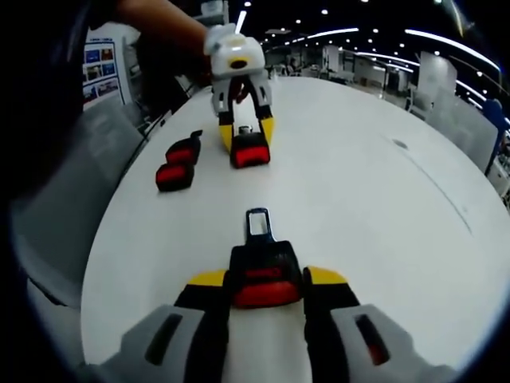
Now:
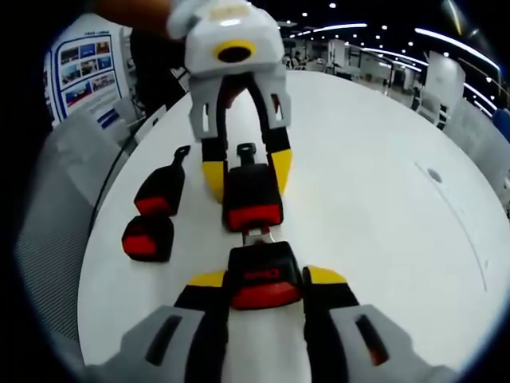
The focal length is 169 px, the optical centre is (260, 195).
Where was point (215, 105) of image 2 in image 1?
[227, 93]
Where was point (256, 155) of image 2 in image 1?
[253, 130]
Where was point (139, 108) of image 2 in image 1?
[142, 112]
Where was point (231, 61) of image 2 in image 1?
[237, 68]
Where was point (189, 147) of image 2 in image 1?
[201, 130]
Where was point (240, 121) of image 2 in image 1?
[240, 113]
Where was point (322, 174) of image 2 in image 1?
[299, 140]
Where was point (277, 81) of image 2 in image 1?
[263, 79]
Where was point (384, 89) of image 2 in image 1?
[379, 93]
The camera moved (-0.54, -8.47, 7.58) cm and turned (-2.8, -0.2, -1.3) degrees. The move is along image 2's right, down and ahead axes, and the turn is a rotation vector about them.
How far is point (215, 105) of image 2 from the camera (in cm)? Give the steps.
In image 1: (227, 93)
Lens distortion: too large to triangulate
Depth ≈ 13.2 cm
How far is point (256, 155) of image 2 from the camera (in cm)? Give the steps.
In image 1: (253, 130)
Lens distortion: small
Without the rotation = (253, 130) rotated by (2.8, 0.2, 1.3) degrees = (255, 120)
Parallax in y = 120 - 155 = -35 px
Pixels from centre = 120 - 195 = -75 px
Depth = (focal length * move down - pixels from centre * move ahead) / parallax = (169 * (-8.47) - (-75) * 7.58) / (-35) = (-1431.43 - (-568.5)) / (-35) = -862.93 / (-35) = 24.7 cm
